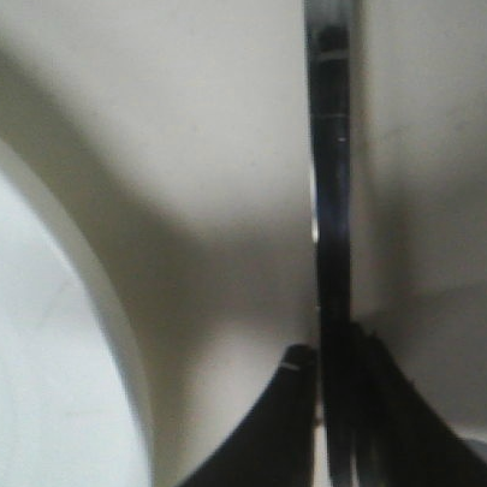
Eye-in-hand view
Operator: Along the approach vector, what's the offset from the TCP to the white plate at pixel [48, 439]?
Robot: ~1.6cm
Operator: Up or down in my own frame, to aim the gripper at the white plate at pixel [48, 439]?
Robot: down
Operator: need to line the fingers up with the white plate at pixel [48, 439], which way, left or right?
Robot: left
